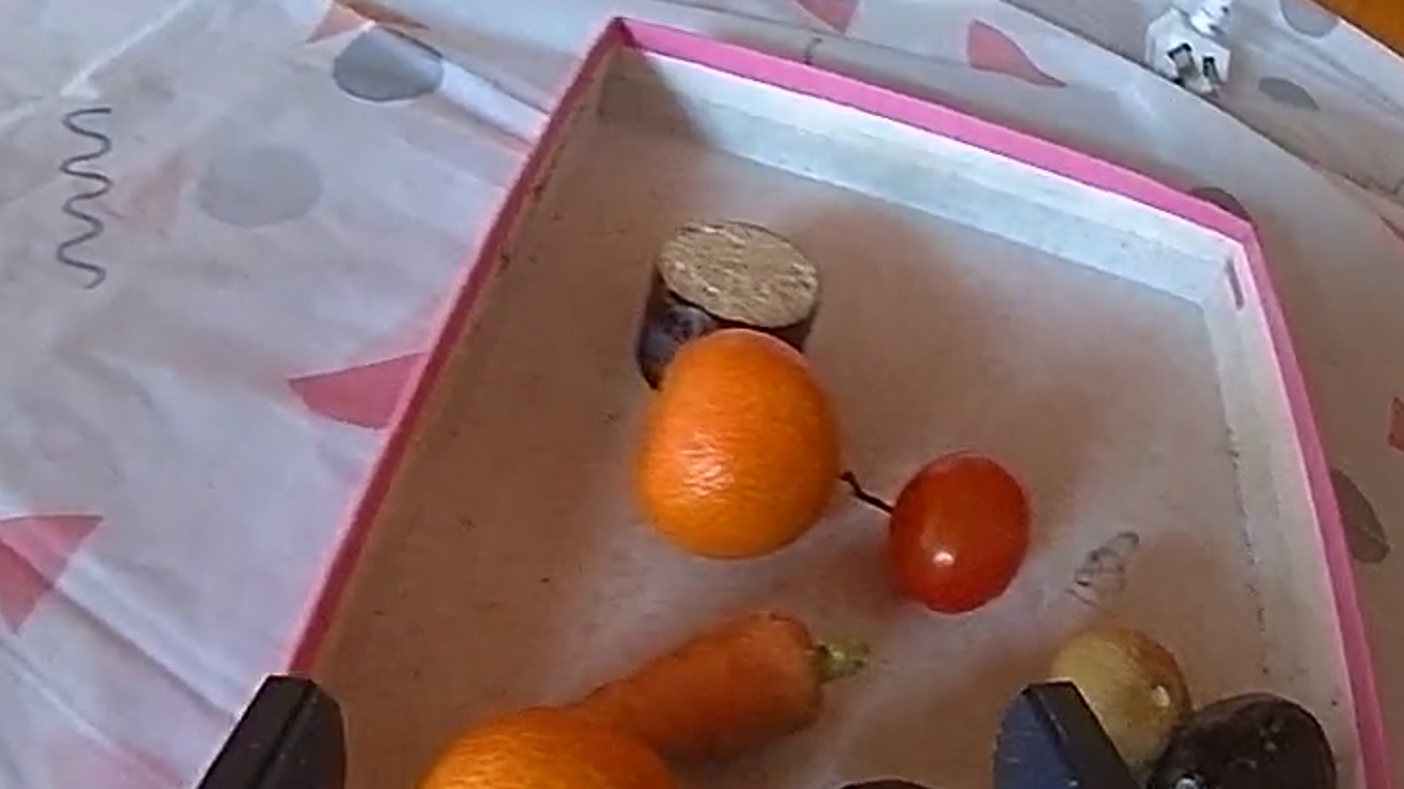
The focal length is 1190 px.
width (the red tomato near x=960, y=521):
1.0 inches.
the red tomato near x=960, y=521 depth estimate:
8.3 inches.
